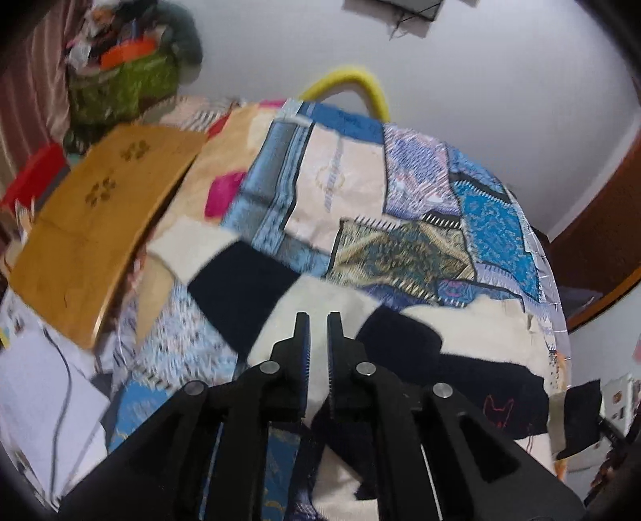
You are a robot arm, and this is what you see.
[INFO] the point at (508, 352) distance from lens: 22.2 centimetres
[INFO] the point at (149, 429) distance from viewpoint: 4.4 centimetres
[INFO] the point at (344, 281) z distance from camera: 32.2 centimetres
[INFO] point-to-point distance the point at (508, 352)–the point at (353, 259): 25.9 centimetres
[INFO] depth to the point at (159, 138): 43.9 centimetres
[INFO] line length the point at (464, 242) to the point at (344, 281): 23.8 centimetres
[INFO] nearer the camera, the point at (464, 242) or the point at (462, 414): The point at (462, 414)
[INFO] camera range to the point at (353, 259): 36.2 centimetres
